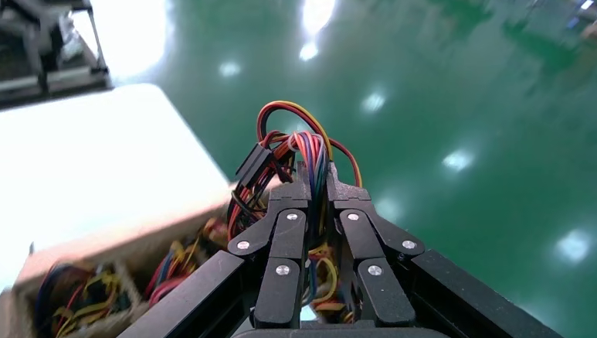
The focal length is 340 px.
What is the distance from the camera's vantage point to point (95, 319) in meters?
0.363

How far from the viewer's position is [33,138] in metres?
0.780

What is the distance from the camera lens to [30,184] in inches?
27.42

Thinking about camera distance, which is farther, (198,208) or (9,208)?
(9,208)

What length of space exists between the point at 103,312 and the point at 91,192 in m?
0.422

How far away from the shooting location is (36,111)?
84.2 cm

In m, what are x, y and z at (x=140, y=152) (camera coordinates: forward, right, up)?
(0.813, -0.386, 0.039)

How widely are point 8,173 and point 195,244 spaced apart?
56.3cm

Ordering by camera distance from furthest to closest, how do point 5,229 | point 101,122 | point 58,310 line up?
point 101,122 > point 5,229 > point 58,310

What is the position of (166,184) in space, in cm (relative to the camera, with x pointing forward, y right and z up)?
(76.5, -30.2, -3.5)

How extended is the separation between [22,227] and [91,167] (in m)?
0.180

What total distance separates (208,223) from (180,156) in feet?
1.438

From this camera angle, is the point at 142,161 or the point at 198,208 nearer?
the point at 198,208

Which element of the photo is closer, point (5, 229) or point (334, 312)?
point (334, 312)

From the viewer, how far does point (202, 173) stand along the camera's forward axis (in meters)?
0.807

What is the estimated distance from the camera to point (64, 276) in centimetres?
36.6

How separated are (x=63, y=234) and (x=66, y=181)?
0.469 feet

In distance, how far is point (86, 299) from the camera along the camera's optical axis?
370 millimetres

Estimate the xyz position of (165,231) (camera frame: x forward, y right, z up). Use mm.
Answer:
(435, -173, -82)

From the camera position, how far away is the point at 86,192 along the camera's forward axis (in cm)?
70.8

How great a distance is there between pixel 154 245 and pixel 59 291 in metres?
0.110

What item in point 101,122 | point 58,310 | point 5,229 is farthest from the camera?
point 101,122

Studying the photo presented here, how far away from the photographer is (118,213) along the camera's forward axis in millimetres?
687
